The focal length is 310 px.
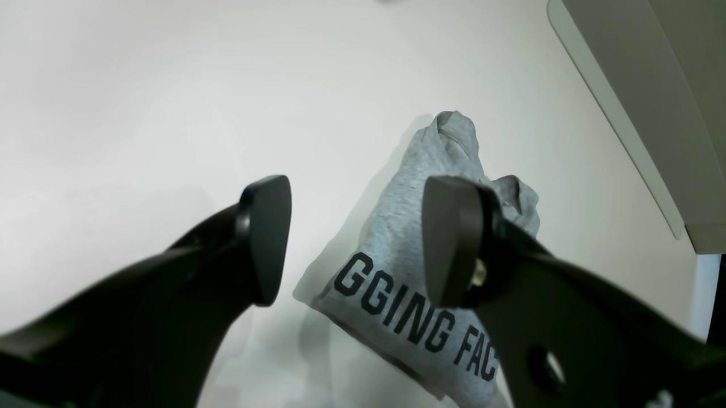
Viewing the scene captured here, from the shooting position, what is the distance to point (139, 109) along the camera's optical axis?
0.660 feet

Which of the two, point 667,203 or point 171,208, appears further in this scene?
point 667,203

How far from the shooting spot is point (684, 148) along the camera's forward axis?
0.506 meters

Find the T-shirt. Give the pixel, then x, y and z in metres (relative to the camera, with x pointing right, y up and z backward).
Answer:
(408, 170), at (0.035, 0.032, -0.266)

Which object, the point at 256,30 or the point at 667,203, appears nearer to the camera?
the point at 256,30

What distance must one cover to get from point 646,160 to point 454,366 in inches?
22.08

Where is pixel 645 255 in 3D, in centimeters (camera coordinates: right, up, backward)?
(46.1, -8.0, -50.6)

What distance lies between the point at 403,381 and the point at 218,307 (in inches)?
9.69

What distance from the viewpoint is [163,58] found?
210 millimetres

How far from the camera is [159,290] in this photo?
2.28 inches

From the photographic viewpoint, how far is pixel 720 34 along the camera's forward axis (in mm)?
387

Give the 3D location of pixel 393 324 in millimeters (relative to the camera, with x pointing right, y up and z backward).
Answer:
(19, -87, -227)

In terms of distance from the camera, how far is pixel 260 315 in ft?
0.738

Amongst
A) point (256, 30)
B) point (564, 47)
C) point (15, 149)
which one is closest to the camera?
point (15, 149)

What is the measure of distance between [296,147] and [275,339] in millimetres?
149

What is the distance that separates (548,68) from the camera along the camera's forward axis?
426 millimetres

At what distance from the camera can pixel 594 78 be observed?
1.582 feet

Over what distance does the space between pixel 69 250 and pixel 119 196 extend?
0.131 ft
